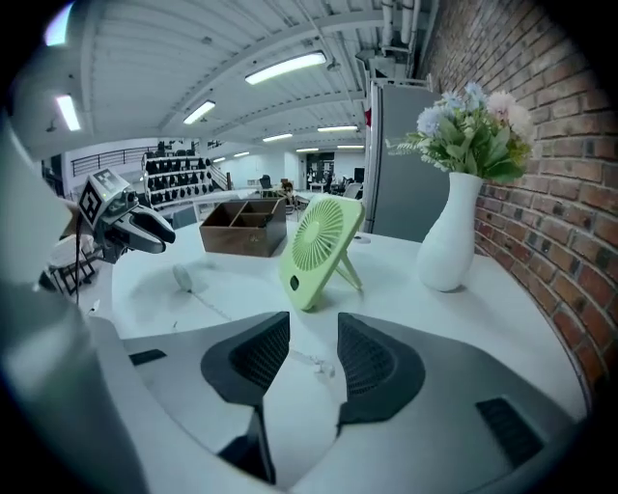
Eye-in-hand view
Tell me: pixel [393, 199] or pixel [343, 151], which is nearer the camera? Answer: pixel [393, 199]
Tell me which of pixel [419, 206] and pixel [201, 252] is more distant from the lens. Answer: pixel [419, 206]
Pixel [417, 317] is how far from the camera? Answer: approx. 17.2 cm
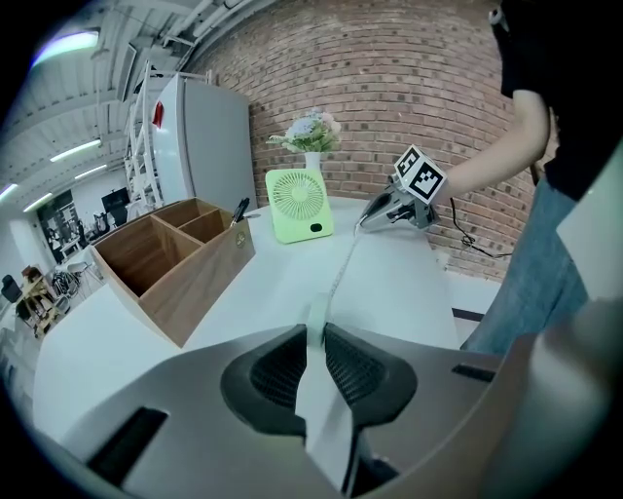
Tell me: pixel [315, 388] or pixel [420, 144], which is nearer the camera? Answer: pixel [315, 388]
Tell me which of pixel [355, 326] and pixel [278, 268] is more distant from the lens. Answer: pixel [278, 268]
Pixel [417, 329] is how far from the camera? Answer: approx. 13.3 cm
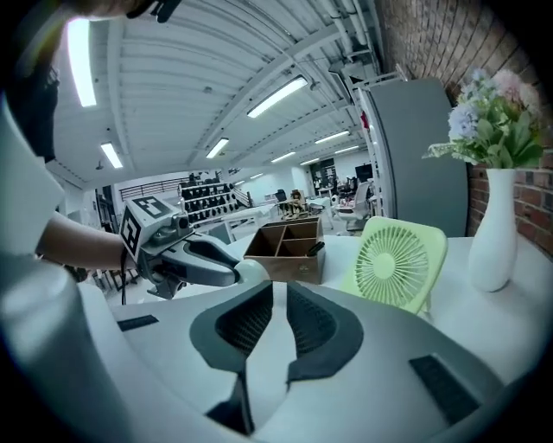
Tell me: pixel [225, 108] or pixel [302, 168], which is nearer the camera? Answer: pixel [225, 108]
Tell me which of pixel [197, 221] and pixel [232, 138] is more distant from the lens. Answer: pixel [197, 221]
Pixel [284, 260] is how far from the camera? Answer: approx. 28.8 cm
